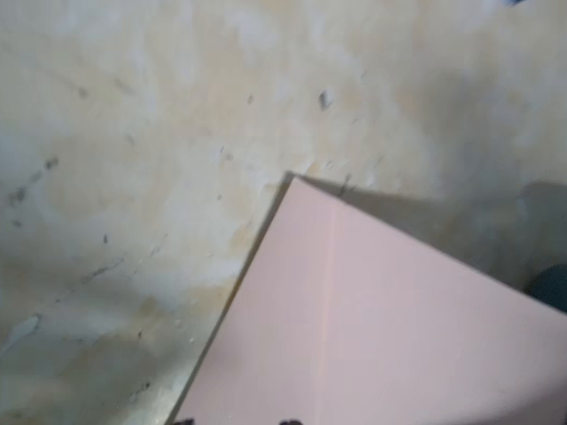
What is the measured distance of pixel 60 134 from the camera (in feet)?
0.30

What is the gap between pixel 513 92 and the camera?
9.76 inches

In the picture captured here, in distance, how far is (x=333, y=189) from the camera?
152 millimetres

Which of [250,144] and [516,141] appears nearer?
[250,144]

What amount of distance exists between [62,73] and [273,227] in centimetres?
7.9

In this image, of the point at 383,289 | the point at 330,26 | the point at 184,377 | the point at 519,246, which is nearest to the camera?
the point at 184,377

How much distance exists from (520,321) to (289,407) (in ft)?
0.29

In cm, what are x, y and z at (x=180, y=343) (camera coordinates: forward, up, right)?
(10.9, -3.9, -3.3)

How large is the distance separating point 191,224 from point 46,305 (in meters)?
0.05

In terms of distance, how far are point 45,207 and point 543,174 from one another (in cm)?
30.4

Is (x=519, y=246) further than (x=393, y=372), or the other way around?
(x=519, y=246)

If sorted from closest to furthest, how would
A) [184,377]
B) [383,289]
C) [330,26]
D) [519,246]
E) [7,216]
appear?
[7,216]
[184,377]
[383,289]
[330,26]
[519,246]

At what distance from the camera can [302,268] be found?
12.6 centimetres

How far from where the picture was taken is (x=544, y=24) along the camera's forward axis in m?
0.28

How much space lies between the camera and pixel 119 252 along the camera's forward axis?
9.9 cm

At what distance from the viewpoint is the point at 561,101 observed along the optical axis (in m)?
0.29

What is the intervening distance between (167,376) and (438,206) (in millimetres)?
155

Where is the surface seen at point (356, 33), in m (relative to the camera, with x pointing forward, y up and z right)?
(0.163, 0.071, 0.030)

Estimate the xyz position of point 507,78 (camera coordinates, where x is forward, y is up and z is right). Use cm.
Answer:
(24.3, 7.6, 13.5)

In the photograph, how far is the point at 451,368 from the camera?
130 millimetres

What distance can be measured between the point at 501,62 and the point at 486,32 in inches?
0.88

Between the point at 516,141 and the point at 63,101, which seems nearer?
the point at 63,101

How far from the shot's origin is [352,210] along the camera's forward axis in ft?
0.43
